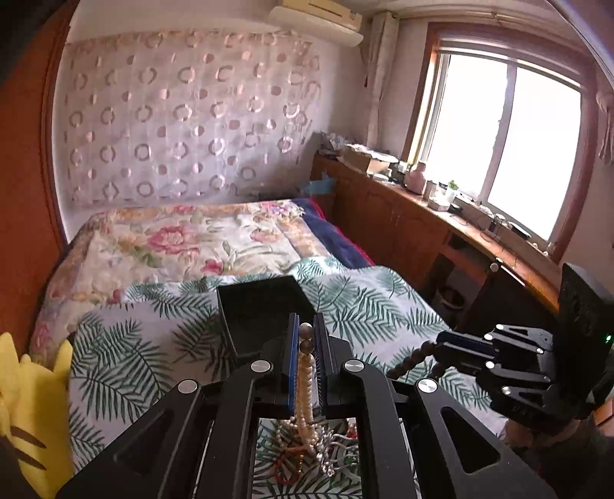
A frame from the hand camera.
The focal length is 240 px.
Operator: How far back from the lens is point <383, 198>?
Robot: 1586 millimeters
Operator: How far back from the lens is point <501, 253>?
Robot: 981 millimeters
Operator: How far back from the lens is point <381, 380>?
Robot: 70 millimeters
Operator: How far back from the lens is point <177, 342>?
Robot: 295 millimeters
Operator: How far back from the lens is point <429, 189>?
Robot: 1464 millimeters
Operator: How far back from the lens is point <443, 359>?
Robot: 150 millimeters
